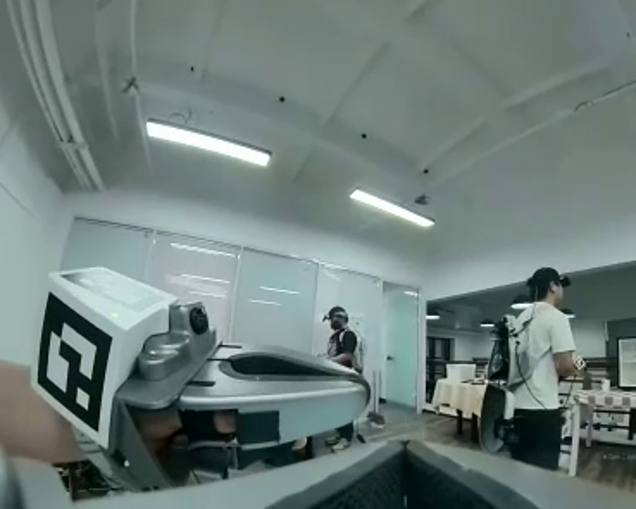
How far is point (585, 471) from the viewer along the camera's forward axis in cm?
86.3

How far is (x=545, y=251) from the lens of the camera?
2557 millimetres

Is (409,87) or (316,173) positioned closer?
(409,87)

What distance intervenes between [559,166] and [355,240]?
3.231 m

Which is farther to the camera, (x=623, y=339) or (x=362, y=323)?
(x=362, y=323)

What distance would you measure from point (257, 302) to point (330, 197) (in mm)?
1956

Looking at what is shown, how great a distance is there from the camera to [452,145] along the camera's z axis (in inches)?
115.56

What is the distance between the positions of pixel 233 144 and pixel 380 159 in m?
1.811

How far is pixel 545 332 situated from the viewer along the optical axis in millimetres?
1007

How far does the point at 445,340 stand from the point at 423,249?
239.2 centimetres

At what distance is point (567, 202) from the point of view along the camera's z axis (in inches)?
94.12

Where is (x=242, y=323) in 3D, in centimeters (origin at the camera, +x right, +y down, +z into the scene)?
(-97.2, 82.3, 329.7)

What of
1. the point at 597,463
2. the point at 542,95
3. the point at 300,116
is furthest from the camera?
the point at 300,116

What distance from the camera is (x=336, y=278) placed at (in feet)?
12.953

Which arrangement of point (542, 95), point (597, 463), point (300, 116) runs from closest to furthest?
point (597, 463) < point (542, 95) < point (300, 116)

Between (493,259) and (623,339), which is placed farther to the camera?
(493,259)

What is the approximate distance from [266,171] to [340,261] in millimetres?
1696

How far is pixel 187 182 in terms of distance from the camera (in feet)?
11.665

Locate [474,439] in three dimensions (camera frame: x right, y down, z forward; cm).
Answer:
(173.2, 214.3, 214.7)

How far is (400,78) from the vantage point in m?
2.425

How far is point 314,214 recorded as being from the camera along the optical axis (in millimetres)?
4110

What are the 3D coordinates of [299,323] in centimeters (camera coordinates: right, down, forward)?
(-28.2, 92.1, 356.1)

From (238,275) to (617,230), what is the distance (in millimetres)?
4643
